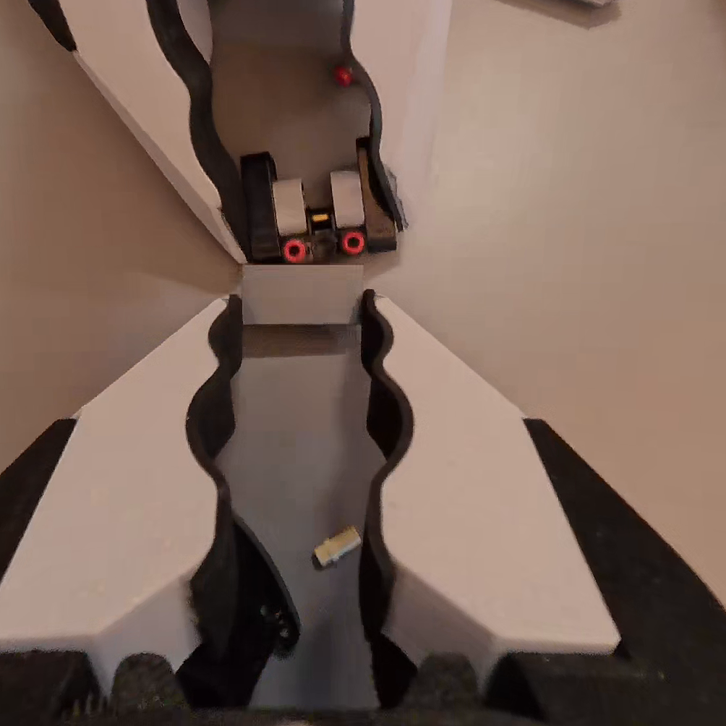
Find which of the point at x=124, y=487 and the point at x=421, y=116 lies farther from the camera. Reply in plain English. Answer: My answer is the point at x=421, y=116.
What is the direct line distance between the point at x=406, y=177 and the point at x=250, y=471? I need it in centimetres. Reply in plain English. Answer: They're about 8.6 cm apart.
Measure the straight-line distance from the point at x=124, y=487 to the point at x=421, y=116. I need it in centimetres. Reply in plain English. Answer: approx 10.2 cm
